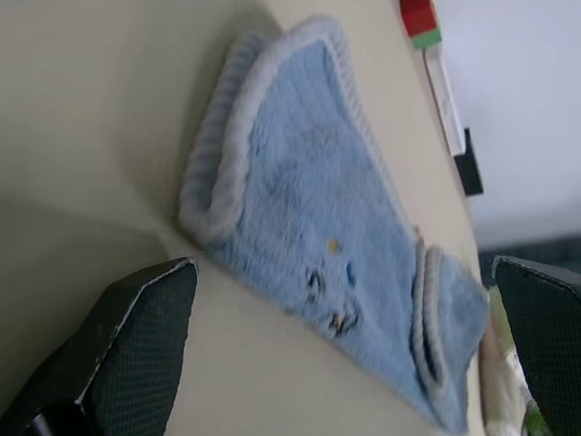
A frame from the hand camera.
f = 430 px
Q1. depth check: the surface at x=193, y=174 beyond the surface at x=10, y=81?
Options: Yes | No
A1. Yes

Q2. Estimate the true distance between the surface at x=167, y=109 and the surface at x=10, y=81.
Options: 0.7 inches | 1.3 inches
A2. 1.3 inches

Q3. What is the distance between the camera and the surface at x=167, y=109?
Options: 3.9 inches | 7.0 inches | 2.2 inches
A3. 3.9 inches

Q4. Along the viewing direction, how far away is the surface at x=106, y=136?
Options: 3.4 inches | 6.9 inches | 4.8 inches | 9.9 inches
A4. 3.4 inches

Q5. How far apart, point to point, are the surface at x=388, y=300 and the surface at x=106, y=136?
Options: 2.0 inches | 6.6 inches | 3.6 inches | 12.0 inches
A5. 6.6 inches

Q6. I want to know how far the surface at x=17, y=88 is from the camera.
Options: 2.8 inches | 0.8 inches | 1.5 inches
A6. 2.8 inches

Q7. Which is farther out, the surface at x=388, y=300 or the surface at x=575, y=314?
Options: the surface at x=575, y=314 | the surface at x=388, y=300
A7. the surface at x=388, y=300

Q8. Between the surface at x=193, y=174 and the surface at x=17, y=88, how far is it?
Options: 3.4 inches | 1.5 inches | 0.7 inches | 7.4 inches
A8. 1.5 inches

